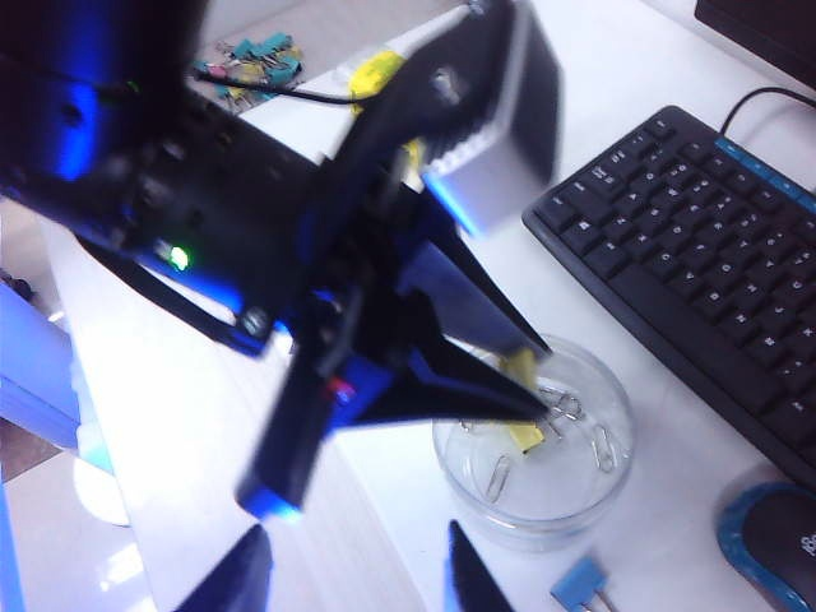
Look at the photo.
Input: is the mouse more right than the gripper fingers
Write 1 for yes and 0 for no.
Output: 1
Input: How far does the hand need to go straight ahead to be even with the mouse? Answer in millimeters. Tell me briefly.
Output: Still 118 mm.
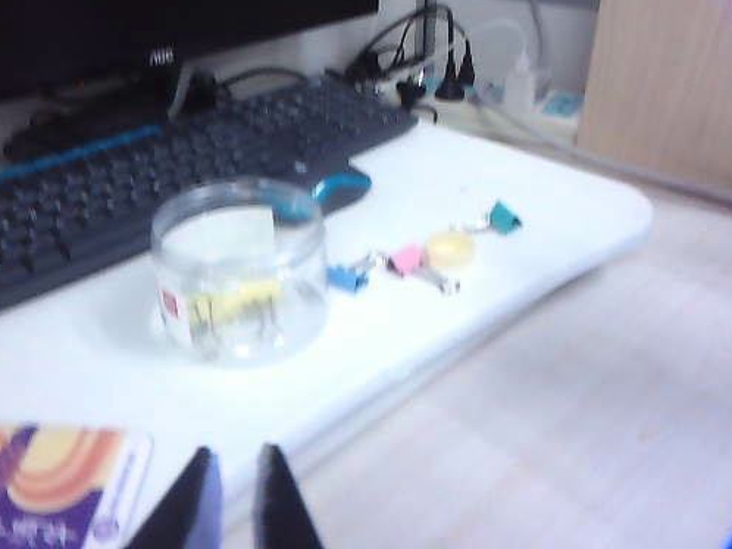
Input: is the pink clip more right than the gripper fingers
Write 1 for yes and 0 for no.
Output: 1
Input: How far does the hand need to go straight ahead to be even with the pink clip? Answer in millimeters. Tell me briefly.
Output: Still 303 mm.
